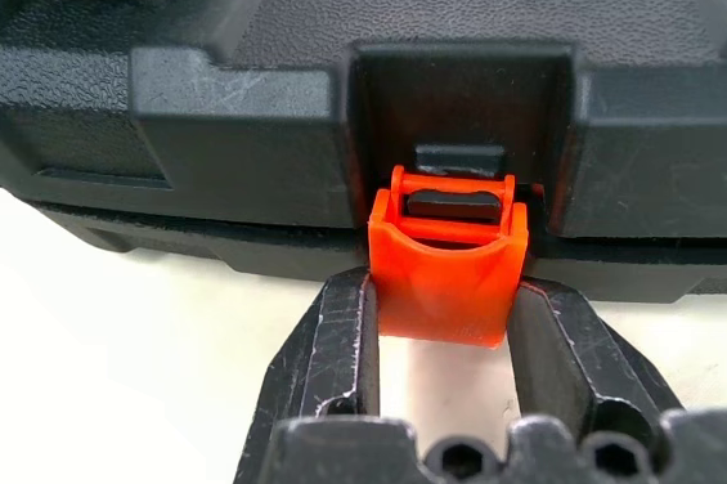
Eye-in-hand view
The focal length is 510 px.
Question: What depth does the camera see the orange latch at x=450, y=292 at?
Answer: Its depth is about 9.2 cm.

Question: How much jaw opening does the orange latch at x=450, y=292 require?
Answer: Maybe 2.6 cm.

